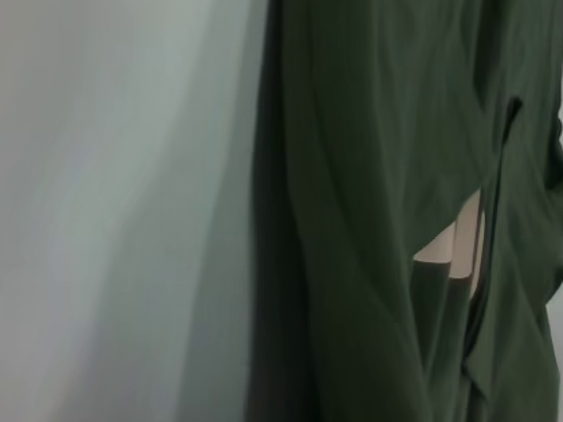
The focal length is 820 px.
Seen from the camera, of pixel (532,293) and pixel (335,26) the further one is pixel (532,293).
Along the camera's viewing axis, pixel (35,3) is 13.4 cm out.
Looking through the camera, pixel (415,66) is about 29.5 cm away.
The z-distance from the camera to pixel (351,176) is 21.6 cm.
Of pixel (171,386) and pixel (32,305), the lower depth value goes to pixel (32,305).
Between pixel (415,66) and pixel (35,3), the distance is 18.4 cm.
